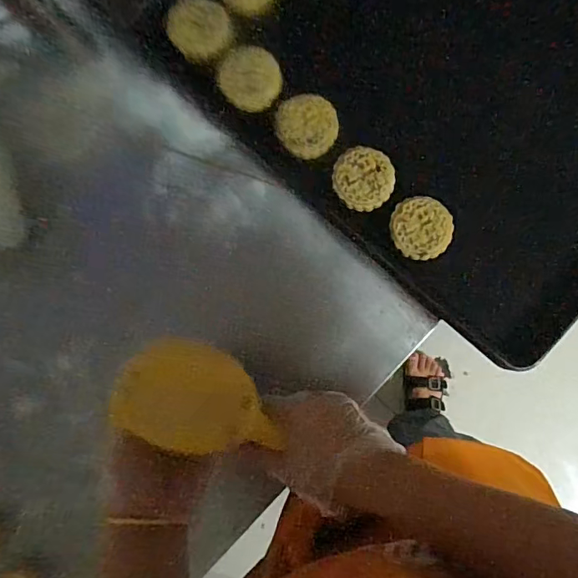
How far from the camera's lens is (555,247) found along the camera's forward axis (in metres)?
0.50

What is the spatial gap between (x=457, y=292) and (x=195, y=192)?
1.096ft

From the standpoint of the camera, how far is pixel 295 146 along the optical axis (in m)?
0.55

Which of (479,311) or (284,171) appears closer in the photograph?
(479,311)

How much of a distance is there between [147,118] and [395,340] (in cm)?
39.2

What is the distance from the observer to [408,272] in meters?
0.57

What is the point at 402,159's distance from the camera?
0.57m

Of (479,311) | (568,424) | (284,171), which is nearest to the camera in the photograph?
(479,311)

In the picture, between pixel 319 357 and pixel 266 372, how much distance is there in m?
0.07

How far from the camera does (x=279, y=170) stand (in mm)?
608

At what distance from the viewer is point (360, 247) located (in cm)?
59.1

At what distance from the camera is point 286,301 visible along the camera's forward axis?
0.62m

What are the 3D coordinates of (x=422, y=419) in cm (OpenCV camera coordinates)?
(35.4, 34.7, 125.0)

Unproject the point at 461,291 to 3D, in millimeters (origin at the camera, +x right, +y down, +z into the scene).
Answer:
(201, 3, 549)

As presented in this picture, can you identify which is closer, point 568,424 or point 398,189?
point 398,189

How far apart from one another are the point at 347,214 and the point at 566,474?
1.29m

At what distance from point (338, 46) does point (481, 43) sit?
163 mm

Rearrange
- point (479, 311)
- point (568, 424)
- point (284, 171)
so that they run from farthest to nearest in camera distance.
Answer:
point (568, 424) > point (284, 171) > point (479, 311)

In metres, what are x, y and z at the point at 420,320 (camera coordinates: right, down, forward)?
(0.157, 0.038, 0.567)

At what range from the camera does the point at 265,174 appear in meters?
0.61

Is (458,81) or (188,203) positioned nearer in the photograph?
(458,81)

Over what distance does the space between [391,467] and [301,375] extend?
0.23m

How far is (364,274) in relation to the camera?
593 mm
